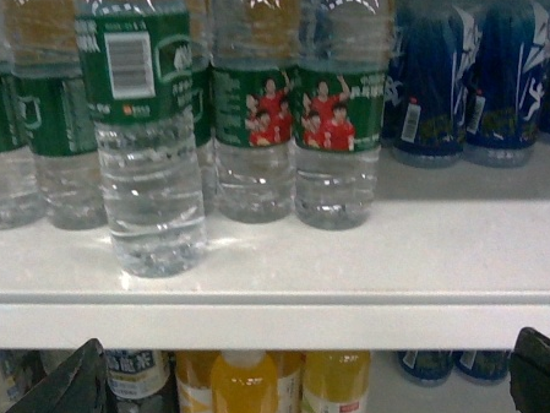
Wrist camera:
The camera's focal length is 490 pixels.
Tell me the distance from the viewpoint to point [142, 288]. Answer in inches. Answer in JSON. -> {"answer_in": 11.7}
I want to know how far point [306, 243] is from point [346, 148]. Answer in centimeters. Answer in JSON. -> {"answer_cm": 7.2}
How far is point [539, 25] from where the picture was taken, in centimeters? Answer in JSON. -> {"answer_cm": 43.4}
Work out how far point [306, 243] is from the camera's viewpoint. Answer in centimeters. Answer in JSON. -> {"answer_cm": 35.2}
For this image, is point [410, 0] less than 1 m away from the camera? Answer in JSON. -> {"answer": true}
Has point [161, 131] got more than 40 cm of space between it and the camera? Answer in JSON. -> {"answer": false}
